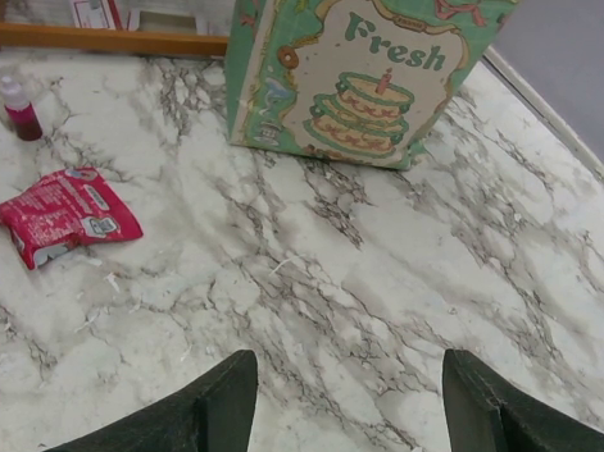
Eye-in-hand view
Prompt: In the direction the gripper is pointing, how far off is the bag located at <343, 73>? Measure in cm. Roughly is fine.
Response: 32 cm

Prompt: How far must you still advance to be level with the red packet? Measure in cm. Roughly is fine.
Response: 23 cm

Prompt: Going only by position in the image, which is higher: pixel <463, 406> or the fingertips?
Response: the fingertips

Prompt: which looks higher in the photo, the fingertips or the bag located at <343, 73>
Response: the bag located at <343, 73>

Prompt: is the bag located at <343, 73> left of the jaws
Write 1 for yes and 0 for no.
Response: 1

